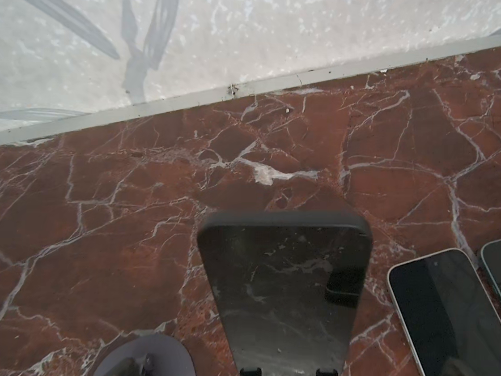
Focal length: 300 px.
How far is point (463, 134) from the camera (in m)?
0.315
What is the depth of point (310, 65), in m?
0.383
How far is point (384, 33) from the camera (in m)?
0.370
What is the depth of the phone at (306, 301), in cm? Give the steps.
Physical size ≈ 7.0 cm
Edges: (215, 300), (359, 302)
Size in the image = √((359 − 215)² + (302 − 300)²) = 144 px
Depth = focal length × physical size ÷ size in the image = 300 × 7.0 ÷ 144 = 14.6 cm
